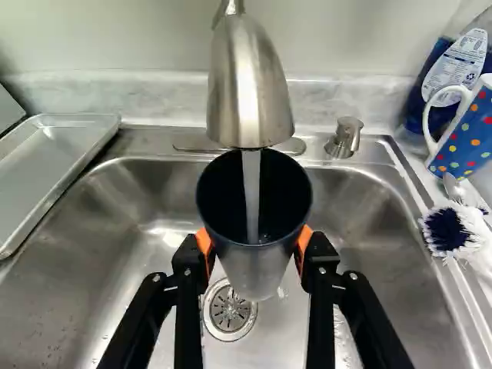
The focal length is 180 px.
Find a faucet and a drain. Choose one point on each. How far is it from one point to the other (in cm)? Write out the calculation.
Faucet: at (250, 84), depth ≈ 9.2 cm
Drain: at (231, 309), depth ≈ 36.6 cm
Gap across the image ≈ 29.4 cm
Depth gap = 36.6 − 9.2 = 27.4 cm
Straight-line distance = √(gap across the image² + depth gap²) = √(29.4² + 27.4²) = 40.2 cm
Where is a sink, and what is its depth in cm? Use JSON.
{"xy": [116, 254], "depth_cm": 37.2}
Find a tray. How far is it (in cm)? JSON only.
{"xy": [46, 162], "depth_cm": 32.6}
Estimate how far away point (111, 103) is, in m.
0.387
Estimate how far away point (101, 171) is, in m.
0.326
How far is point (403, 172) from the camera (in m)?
0.295
